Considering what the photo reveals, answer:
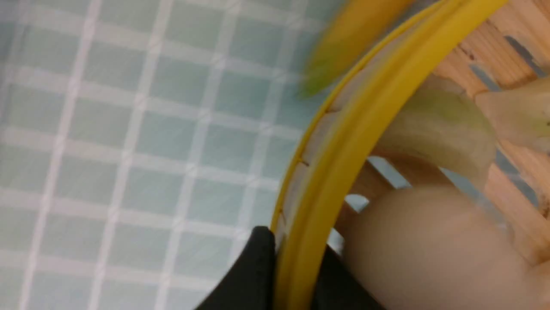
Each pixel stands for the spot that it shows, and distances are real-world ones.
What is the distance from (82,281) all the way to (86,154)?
91mm

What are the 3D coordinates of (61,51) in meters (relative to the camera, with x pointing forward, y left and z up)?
(0.281, 0.156, 0.078)

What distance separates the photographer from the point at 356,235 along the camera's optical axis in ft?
0.38

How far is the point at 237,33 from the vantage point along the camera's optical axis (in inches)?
11.63

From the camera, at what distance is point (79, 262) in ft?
0.92

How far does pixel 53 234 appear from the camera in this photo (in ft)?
0.91

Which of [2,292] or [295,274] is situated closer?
[295,274]

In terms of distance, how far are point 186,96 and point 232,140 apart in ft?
0.15

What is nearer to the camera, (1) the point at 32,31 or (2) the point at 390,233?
(2) the point at 390,233

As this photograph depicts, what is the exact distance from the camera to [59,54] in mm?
281

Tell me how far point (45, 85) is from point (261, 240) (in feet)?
0.82

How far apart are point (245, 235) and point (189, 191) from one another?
0.05m

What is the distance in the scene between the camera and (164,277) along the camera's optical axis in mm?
286

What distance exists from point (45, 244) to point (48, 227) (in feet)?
0.04

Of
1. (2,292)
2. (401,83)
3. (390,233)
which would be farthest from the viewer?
(2,292)

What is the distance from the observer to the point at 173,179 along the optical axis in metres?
0.29

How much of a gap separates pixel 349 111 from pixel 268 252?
4.1cm

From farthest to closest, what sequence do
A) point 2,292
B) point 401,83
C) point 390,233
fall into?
1. point 2,292
2. point 390,233
3. point 401,83

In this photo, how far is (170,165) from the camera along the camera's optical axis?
0.946ft

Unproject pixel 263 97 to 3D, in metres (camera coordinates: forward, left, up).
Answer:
(0.297, 0.010, 0.048)

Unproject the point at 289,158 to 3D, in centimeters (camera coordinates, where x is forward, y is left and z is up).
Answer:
(29.8, -0.9, 0.1)

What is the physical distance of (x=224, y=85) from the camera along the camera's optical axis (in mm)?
294

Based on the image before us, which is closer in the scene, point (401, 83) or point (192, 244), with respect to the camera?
point (401, 83)
